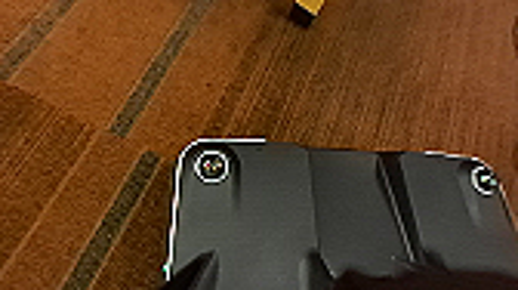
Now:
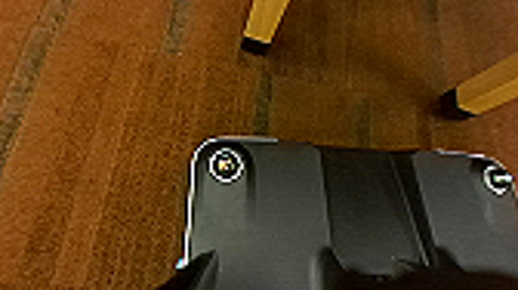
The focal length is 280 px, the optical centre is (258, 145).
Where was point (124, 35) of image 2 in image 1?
out of view
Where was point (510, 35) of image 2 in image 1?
out of view
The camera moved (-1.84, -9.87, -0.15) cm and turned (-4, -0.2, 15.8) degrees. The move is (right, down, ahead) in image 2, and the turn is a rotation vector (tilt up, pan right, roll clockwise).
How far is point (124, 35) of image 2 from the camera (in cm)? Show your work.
Same point in image 1: out of view, so can't triangulate
Depth ≈ 81.0 cm
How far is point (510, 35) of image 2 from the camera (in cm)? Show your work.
Same point in image 1: out of view, so can't triangulate
Depth ≈ 115.4 cm
